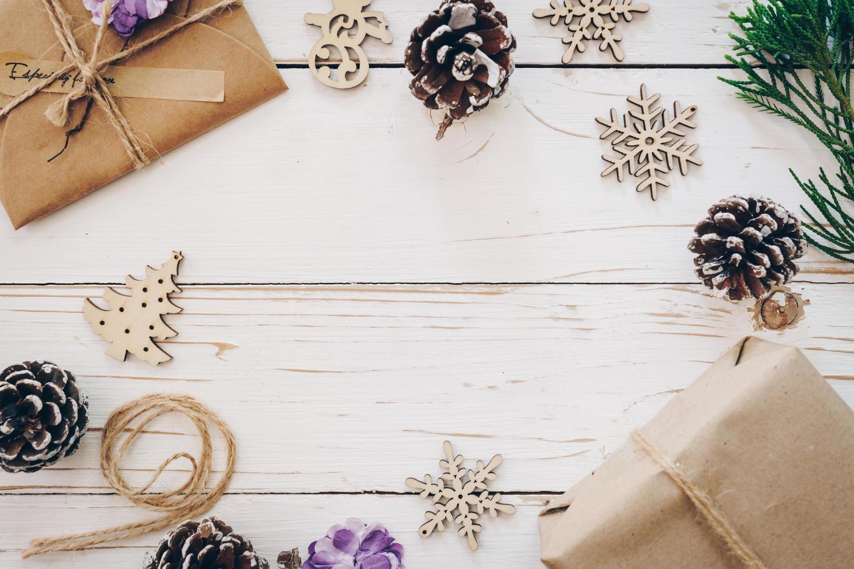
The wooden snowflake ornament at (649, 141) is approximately 4.4 centimetres in width.
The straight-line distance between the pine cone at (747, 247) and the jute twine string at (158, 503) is 27.1 centimetres.
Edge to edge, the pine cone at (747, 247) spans 4.5 centimetres.
